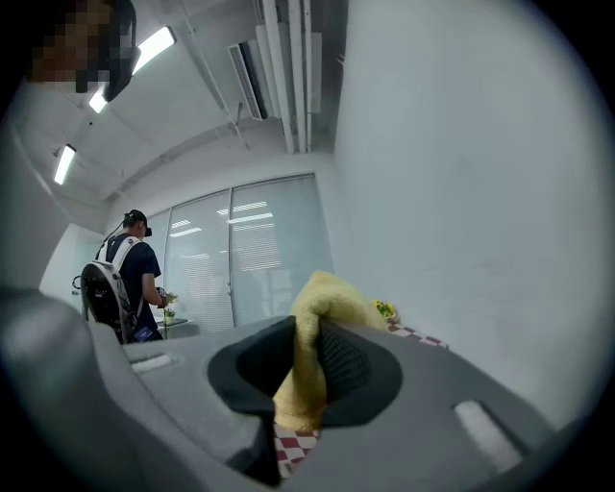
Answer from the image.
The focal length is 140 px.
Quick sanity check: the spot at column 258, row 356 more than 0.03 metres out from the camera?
yes
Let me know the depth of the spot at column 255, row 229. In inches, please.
61 inches
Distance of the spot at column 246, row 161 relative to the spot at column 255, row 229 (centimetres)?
103 centimetres
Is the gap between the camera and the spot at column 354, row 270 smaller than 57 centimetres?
no
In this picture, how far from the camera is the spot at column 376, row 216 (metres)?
0.92 metres
